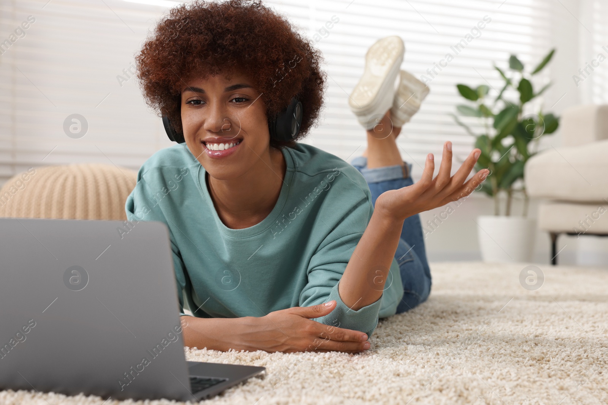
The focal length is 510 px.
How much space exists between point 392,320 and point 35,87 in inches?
77.1

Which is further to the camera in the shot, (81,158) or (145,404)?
(81,158)

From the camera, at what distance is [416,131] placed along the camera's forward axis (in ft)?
10.7

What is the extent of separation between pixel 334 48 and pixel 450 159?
2445mm

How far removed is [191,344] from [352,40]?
2.57 meters

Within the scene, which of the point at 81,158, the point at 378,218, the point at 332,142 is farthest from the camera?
the point at 332,142

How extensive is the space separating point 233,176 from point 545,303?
3.44 ft

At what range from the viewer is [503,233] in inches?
111

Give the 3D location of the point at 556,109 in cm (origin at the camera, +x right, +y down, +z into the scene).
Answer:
(177, -66, 358)

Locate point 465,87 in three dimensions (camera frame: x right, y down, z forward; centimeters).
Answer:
(91, -65, 285)

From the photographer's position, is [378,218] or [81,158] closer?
[378,218]

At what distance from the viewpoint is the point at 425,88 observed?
1583 millimetres

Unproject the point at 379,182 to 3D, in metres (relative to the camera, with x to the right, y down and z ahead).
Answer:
(0.21, -0.06, 1.43)

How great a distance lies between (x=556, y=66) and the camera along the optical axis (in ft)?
11.8

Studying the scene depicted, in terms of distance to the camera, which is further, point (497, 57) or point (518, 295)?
point (497, 57)

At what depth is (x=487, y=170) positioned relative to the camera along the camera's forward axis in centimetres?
75

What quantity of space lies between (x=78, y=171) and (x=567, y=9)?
352cm

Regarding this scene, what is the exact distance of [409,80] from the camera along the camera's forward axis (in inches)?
61.1

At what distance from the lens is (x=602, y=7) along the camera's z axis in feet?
11.5

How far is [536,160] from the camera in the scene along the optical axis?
2.52 metres

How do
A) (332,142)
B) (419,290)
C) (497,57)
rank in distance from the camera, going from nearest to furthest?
(419,290)
(332,142)
(497,57)

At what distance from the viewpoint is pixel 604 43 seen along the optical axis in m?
3.51

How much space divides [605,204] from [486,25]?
66.5 inches
